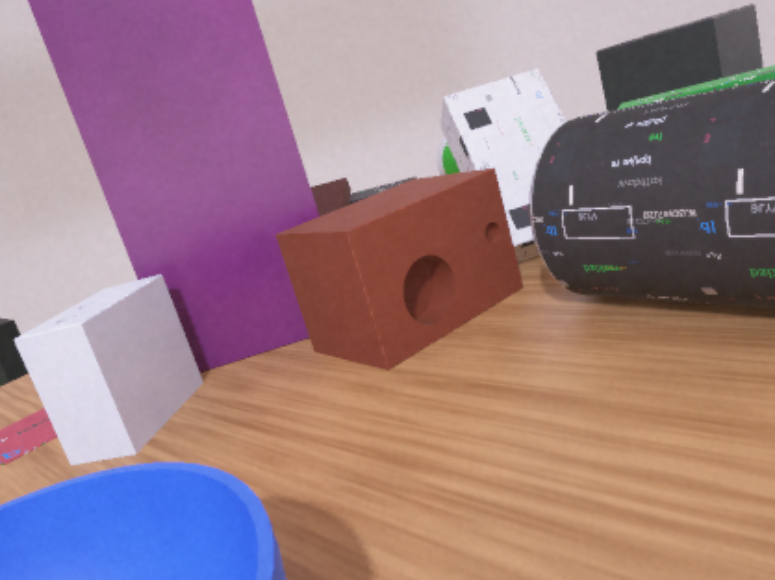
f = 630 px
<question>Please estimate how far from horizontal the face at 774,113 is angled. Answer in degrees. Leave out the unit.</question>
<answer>35</answer>
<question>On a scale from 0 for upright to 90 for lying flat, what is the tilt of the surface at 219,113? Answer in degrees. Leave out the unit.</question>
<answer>0</answer>
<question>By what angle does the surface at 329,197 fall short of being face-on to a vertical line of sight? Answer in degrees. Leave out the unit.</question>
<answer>27</answer>
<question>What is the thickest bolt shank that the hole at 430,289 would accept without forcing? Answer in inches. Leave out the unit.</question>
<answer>1.2</answer>
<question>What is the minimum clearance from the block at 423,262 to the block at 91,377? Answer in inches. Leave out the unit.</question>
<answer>2.2</answer>
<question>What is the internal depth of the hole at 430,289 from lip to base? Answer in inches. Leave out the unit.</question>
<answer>0.6</answer>
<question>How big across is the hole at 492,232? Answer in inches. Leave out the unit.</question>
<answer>0.4</answer>
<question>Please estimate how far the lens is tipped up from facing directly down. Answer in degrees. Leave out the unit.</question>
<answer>74</answer>
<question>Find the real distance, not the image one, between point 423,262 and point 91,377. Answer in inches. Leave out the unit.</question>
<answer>5.7</answer>
